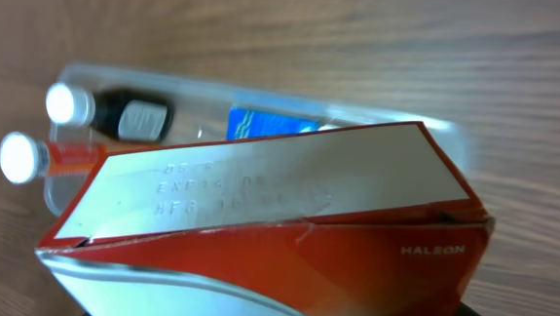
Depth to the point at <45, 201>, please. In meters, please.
0.411 m
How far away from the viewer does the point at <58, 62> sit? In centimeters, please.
40.1 cm
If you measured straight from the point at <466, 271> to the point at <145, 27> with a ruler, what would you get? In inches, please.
15.6 in
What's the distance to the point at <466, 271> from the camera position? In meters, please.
0.052 m
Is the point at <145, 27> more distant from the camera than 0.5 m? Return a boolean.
false
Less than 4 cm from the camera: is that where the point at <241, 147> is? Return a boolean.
false
